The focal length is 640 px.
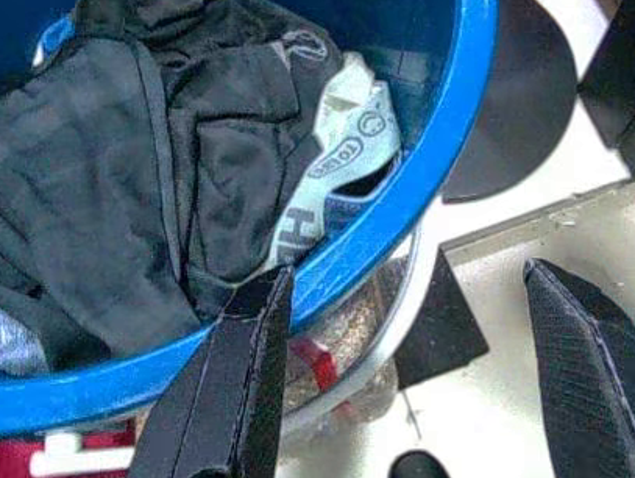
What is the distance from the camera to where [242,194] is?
13.33 inches

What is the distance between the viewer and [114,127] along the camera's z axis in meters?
0.32

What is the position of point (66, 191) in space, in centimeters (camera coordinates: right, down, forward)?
(-11.7, -2.3, 30.2)

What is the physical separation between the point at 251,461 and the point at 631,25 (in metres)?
0.67

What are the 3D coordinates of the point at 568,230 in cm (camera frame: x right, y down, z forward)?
(29.6, -1.0, 74.6)

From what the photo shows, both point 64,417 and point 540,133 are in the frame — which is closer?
point 64,417

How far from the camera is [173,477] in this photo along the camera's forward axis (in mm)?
70

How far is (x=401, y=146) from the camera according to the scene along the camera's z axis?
12.94 inches

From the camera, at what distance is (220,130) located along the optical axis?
34.5 cm

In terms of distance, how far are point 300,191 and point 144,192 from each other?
3.02 inches

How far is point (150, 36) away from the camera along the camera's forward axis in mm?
367

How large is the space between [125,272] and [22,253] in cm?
6.0

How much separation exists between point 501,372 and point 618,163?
0.29 m

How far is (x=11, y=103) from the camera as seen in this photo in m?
0.33

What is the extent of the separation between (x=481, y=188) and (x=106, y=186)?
491 mm

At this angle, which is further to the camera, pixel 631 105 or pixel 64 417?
pixel 631 105

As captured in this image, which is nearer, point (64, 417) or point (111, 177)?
point (64, 417)

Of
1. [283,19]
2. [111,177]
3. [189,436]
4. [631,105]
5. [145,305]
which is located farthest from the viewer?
[631,105]

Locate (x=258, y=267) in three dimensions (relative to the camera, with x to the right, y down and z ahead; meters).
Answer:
(-0.029, 0.014, 0.327)

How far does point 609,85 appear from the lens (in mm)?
694

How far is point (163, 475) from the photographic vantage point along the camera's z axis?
7.1 cm

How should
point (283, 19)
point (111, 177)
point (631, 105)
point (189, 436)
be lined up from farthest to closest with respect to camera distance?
1. point (631, 105)
2. point (283, 19)
3. point (111, 177)
4. point (189, 436)

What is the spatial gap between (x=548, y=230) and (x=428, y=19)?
53.3 cm
